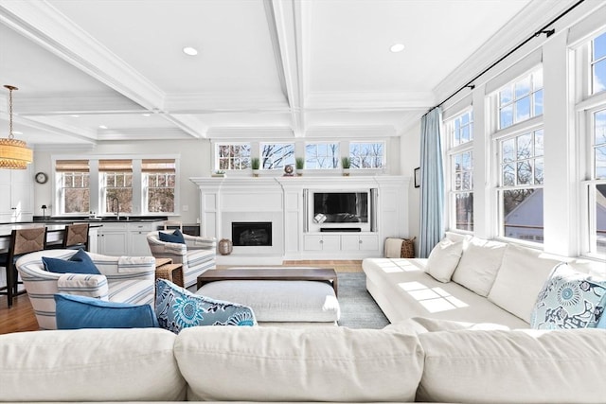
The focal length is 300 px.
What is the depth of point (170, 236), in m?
4.37
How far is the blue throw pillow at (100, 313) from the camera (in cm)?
108.5
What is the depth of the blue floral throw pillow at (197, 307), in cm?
112.9
